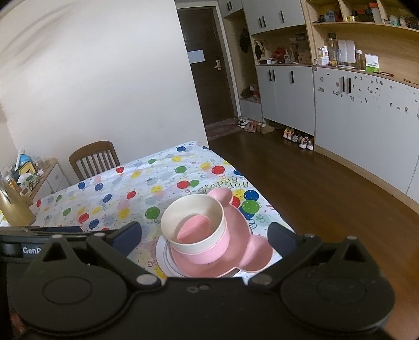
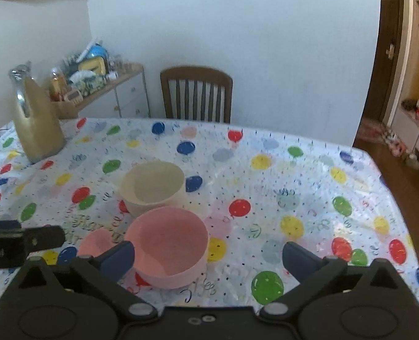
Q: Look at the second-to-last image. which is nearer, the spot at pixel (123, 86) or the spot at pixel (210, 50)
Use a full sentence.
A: Looking at the spot at pixel (123, 86) and the spot at pixel (210, 50), what sits nearer the lens is the spot at pixel (123, 86).
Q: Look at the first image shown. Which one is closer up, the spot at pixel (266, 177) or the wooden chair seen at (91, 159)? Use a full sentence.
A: From the camera's viewpoint, the closer of the spot at pixel (266, 177) and the wooden chair seen at (91, 159) is the wooden chair seen at (91, 159).
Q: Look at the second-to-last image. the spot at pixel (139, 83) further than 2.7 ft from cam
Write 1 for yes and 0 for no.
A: 1
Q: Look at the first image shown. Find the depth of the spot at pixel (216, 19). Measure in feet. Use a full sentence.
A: The spot at pixel (216, 19) is at a depth of 8 ft.
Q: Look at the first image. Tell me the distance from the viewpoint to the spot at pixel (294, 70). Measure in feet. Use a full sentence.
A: From where the picture was taken, the spot at pixel (294, 70) is about 6 ft away.
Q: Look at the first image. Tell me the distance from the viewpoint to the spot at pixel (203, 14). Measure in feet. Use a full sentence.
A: The camera sees the spot at pixel (203, 14) at a depth of 8 ft.
